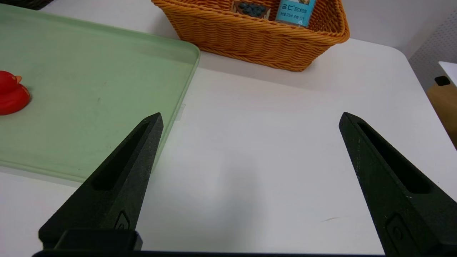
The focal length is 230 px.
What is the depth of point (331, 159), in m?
0.29
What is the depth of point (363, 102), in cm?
37.5
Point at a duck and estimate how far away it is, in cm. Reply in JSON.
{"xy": [12, 93], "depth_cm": 26.4}
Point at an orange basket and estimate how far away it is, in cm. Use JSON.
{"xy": [249, 39], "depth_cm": 34.8}
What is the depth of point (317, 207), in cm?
25.1
